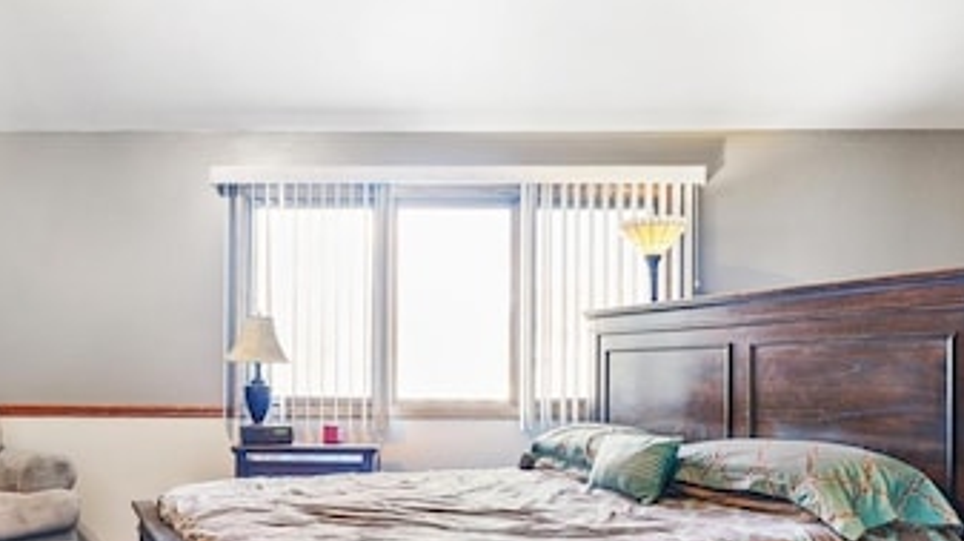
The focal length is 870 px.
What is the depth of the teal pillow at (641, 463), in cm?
275.2
